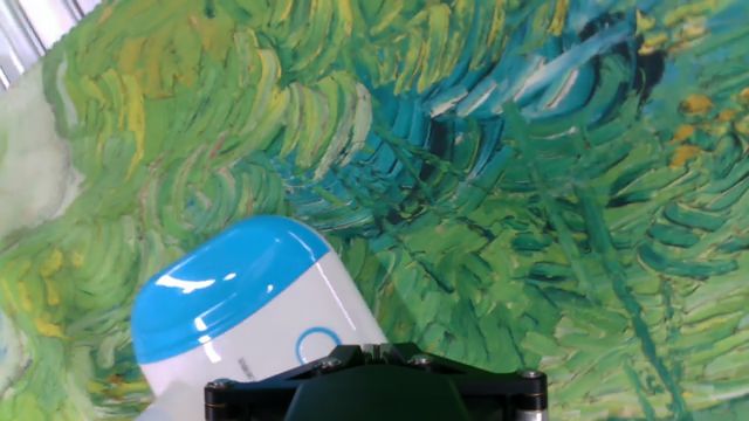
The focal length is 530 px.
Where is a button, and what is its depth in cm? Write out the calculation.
Position in the image: (318, 340)
Edges: (296, 350), (336, 335)
Size in the image = √((336 - 296)² + (350 - 335)²) = 43 px
Actual size ≈ 2.5 cm
Depth = focal length · actual size / size in the image = 530 · 2.5 / 43 = 30.8 cm
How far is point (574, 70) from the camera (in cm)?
26.2
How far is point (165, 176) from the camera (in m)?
0.337
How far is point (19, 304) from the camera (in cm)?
38.3
